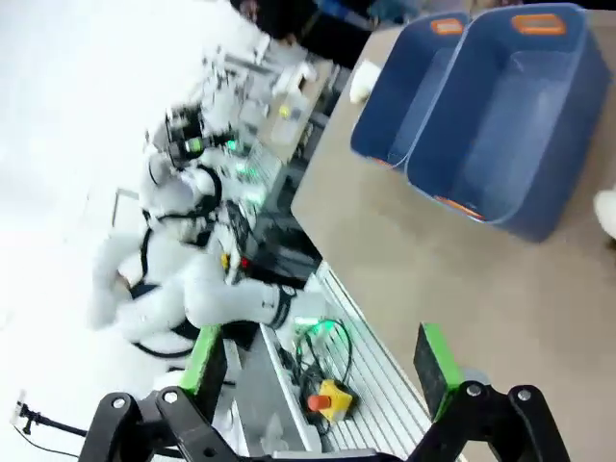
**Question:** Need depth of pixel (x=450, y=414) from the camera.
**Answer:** ~8cm

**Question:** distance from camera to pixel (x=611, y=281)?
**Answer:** ~24cm

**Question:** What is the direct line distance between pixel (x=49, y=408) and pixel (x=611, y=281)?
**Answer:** ~273cm

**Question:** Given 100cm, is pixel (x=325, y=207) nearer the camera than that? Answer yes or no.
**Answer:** yes

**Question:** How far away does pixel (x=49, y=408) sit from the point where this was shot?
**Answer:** ~167cm

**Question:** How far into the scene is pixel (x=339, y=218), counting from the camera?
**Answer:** ~78cm

